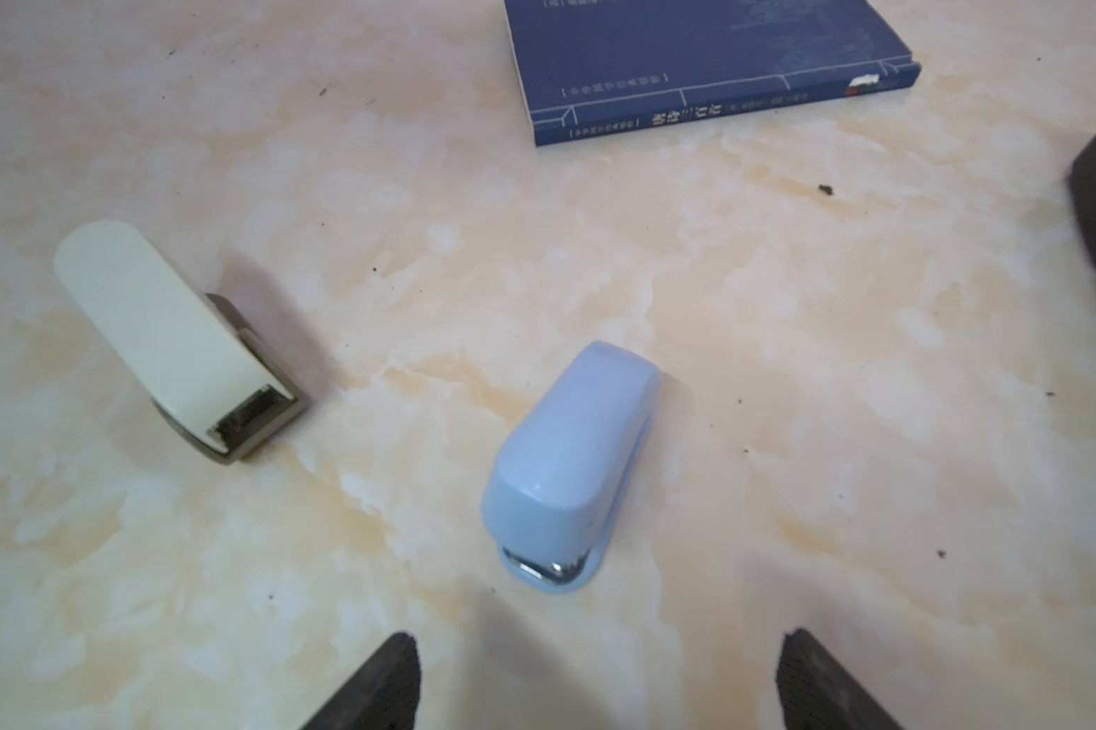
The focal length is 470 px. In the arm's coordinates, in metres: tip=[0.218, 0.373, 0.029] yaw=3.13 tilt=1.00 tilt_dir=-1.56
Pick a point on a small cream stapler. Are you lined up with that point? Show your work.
Small cream stapler: pixel (158, 316)
Going straight down, the gripper lands at: (591, 664)
Offset right in the picture ~ -0.111 m
Offset up in the picture ~ 0.073 m
Picture right, in the arm's axes = (cos(yaw), sin(yaw)) = (cos(3.13), sin(3.13)) = (-1.000, 0.012)
Picture up, in the arm's axes = (-sin(yaw), cos(yaw)) = (-0.012, -1.000)
Move = offset right * picture right + offset up * picture up = -0.111 * (-1.000, 0.012) + 0.073 * (-0.012, -1.000) = (0.110, -0.074) m
Goal = tip + move = (0.218, 0.373) + (0.110, -0.074) = (0.328, 0.299) m
Length of the move = sqrt(0.110**2 + (-0.074)**2) = 0.133 m
Lined up (within 0.02 m)? 0.133 >= 0.02, so no
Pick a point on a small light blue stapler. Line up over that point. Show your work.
Small light blue stapler: pixel (574, 462)
Going straight down, the gripper lands at: (591, 664)
Offset right in the picture ~ -0.003 m
Offset up in the picture ~ 0.034 m
Picture right, in the arm's axes = (cos(yaw), sin(yaw)) = (cos(3.13), sin(3.13)) = (-1.000, 0.012)
Picture up, in the arm's axes = (-sin(yaw), cos(yaw)) = (-0.012, -1.000)
Move = offset right * picture right + offset up * picture up = -0.003 * (-1.000, 0.012) + 0.034 * (-0.012, -1.000) = (0.003, -0.034) m
Goal = tip + move = (0.218, 0.373) + (0.003, -0.034) = (0.221, 0.339) m
Length of the move = sqrt(0.003**2 + (-0.034)**2) = 0.034 m
Already lined up (within 0.02 m)? 0.034 >= 0.02, so no
